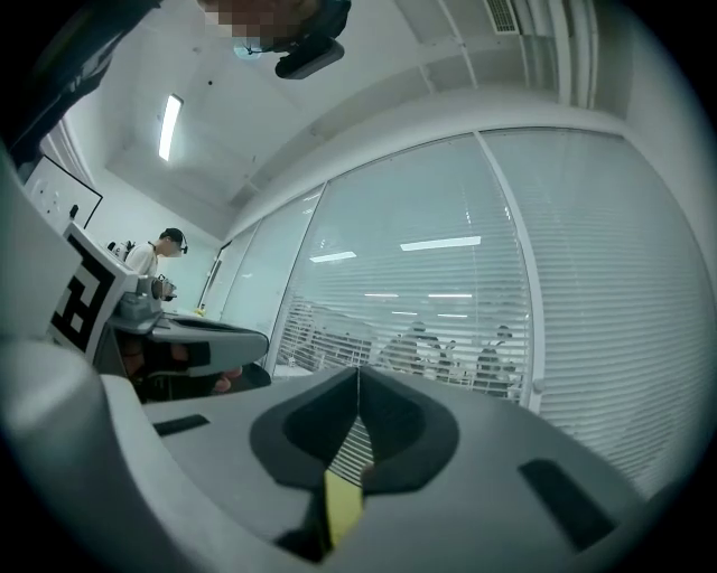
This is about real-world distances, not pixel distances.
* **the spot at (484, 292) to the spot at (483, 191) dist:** 0.42 metres
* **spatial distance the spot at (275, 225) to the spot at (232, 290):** 0.79 metres
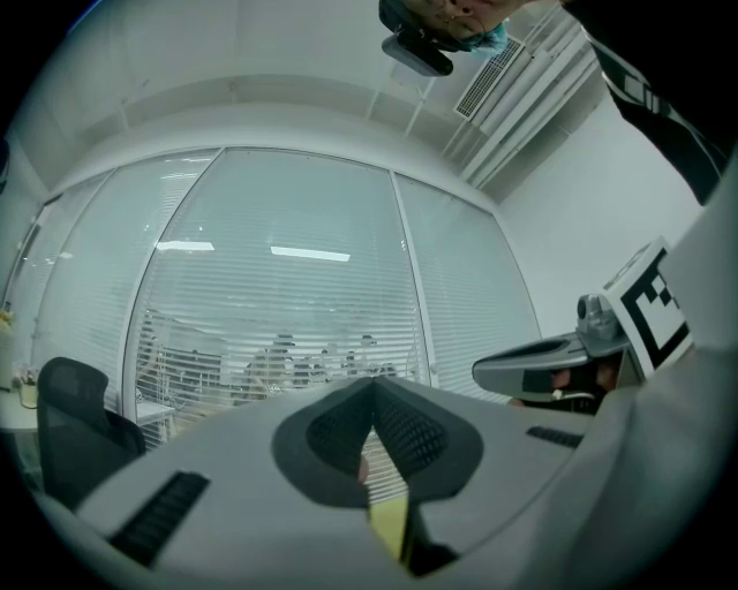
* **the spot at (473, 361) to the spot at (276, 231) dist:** 0.98 metres
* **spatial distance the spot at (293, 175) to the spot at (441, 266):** 0.87 metres
